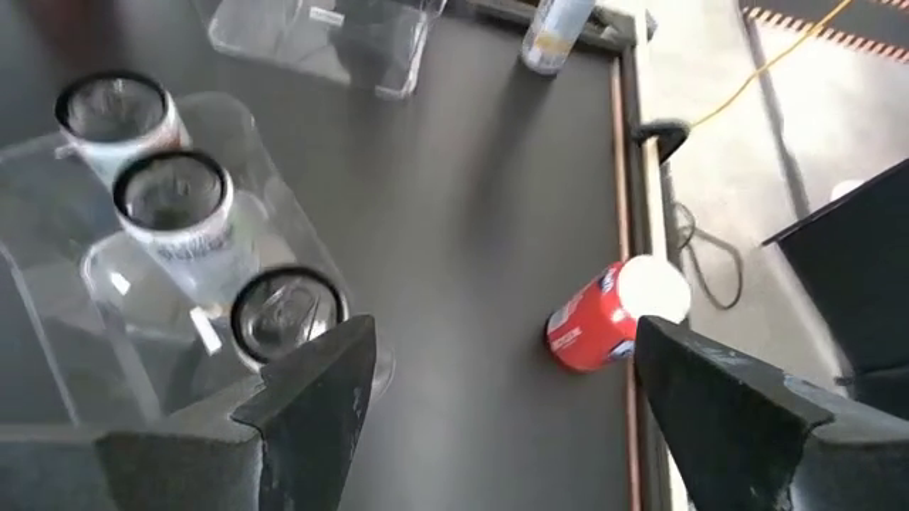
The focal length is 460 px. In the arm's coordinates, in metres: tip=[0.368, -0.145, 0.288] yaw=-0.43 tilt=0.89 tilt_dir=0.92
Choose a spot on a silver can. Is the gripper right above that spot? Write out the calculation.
Silver can: at (115, 111)
Where the gripper would land: (379, 454)
Gap right in the image: about -0.175 m
Gap up in the image: about 0.156 m
Image right, in the arm's axes = (cos(yaw), sin(yaw)) = (cos(-0.43), sin(-0.43)) = (0.909, -0.417)
Image up, in the arm's axes = (-sin(yaw), cos(yaw)) = (0.417, 0.909)
Move = gap right * image right + gap up * image up = -0.175 * (0.909, -0.417) + 0.156 * (0.417, 0.909) = (-0.094, 0.215) m
Target = tip + move = (0.368, -0.145) + (-0.094, 0.215) = (0.274, 0.070) m
Length of the move = sqrt((-0.094)^2 + 0.215^2) = 0.235 m
Lined up (within 0.02 m)? 0.235 >= 0.02, so no
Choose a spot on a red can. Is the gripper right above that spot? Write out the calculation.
Red can: at (642, 288)
Where the gripper would land: (379, 454)
Gap right in the image: about 0.161 m
Gap up in the image: about 0.099 m
Image right, in the arm's axes = (cos(yaw), sin(yaw)) = (cos(-0.43), sin(-0.43)) = (0.909, -0.417)
Image up, in the arm's axes = (-sin(yaw), cos(yaw)) = (0.417, 0.909)
Move = gap right * image right + gap up * image up = 0.161 * (0.909, -0.417) + 0.099 * (0.417, 0.909) = (0.188, 0.023) m
Target = tip + move = (0.368, -0.145) + (0.188, 0.023) = (0.556, -0.122) m
Length of the move = sqrt(0.188^2 + 0.023^2) = 0.189 m
Lined up (within 0.02 m)? 0.189 >= 0.02, so no
